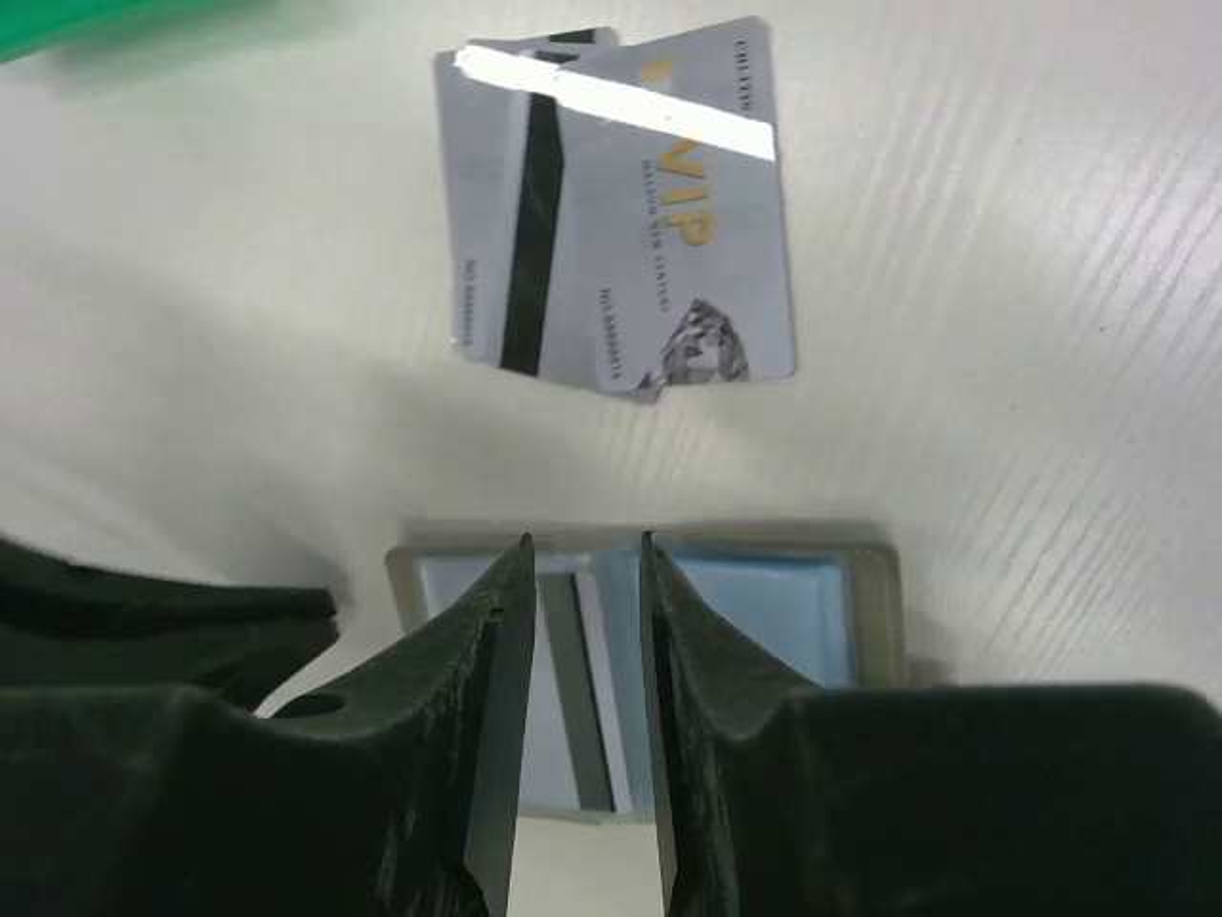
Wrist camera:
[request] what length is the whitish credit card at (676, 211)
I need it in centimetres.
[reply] I make the whitish credit card at (676, 211) about 8.6 centimetres.
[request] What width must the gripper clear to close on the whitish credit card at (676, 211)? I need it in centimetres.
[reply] 5.5 centimetres or so.
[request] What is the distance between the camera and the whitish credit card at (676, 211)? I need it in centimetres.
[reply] Around 19.3 centimetres.
